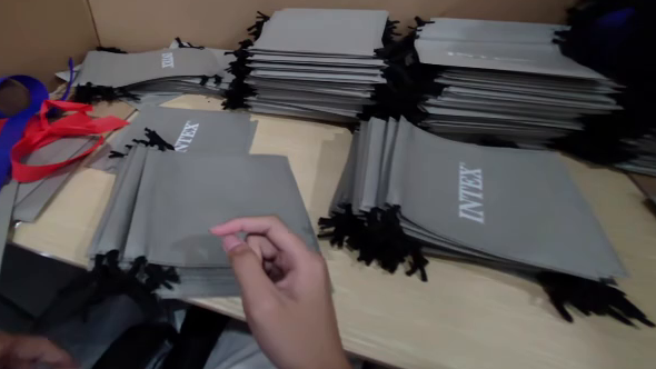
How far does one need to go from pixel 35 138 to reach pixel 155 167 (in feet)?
0.616

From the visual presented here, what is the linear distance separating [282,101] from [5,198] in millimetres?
388

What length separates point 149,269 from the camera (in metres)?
0.321

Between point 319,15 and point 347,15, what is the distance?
0.044 metres

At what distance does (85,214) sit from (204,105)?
0.926 ft

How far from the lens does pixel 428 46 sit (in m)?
0.506

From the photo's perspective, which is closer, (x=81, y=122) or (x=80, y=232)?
(x=80, y=232)

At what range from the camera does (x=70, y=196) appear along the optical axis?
0.370m

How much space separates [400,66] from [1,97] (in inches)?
22.05

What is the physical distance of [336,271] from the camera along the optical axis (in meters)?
0.391

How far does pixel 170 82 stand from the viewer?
0.506 m

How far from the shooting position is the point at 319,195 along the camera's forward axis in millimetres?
449

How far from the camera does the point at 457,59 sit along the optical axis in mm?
478

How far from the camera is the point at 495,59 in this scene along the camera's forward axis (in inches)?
19.36

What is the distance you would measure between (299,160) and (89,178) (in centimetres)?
27.1

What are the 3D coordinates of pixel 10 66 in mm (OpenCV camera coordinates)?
(-441, -202, 365)

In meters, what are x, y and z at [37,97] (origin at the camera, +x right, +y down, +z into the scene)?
(-0.416, -0.150, 0.404)

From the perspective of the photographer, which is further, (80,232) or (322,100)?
(322,100)

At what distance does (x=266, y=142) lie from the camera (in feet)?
1.636

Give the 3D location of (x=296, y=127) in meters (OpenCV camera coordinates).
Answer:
(-0.041, -0.110, 0.537)
